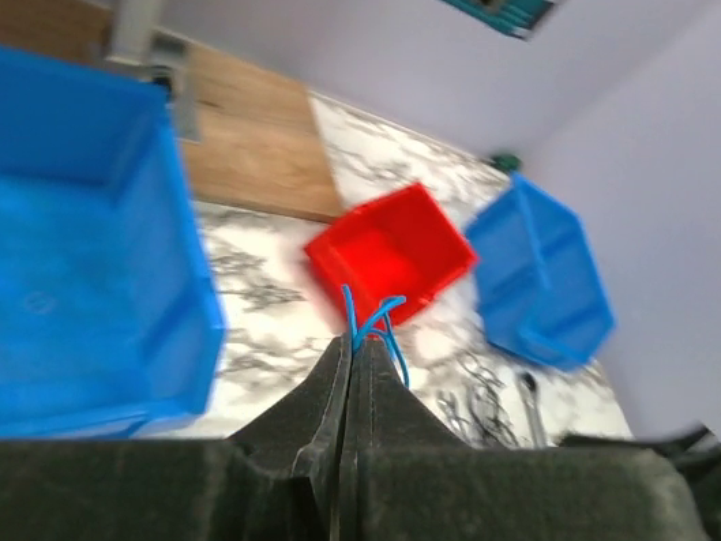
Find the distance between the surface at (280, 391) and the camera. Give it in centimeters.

It's roughly 46.4 cm from the lens.

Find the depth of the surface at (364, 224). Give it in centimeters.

59.7 cm.

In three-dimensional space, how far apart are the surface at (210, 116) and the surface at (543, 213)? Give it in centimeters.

I get 49.1 cm.

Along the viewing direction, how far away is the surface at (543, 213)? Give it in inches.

Its depth is about 31.2 in.

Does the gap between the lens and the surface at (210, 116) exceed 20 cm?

Yes

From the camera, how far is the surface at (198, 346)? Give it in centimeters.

Somewhere near 33.8 cm.

